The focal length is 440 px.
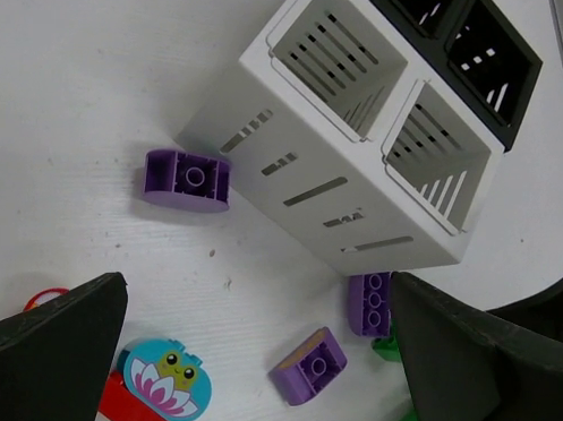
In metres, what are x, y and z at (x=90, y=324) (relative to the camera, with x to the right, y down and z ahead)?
(-0.053, 0.032, 0.120)

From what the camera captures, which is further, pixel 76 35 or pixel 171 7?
pixel 171 7

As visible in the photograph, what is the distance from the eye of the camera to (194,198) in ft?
1.000

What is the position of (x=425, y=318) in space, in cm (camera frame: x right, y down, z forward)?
(3.8, 2.8, 11.5)

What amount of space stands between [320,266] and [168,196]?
0.152 metres

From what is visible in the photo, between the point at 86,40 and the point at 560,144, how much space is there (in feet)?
1.979

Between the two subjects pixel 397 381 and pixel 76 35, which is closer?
pixel 76 35

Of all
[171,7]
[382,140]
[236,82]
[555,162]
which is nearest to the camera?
[236,82]

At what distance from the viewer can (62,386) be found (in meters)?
0.104

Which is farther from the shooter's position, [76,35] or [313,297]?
[313,297]

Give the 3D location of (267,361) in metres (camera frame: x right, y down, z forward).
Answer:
(-0.011, 0.120, 0.346)

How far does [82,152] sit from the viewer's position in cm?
31.2

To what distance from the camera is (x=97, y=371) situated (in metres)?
0.125

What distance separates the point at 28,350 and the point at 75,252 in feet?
0.733

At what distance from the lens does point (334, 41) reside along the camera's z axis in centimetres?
31.7

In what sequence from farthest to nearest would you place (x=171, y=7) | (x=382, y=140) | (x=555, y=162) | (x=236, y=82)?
(x=555, y=162), (x=171, y=7), (x=382, y=140), (x=236, y=82)

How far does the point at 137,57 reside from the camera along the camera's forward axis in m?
0.348

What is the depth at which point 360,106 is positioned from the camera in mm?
323

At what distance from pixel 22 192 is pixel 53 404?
0.230m

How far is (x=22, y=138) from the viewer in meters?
0.295

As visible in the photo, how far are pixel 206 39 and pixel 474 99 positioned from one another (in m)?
0.220

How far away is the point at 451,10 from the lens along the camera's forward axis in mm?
336

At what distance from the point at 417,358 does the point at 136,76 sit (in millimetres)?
305
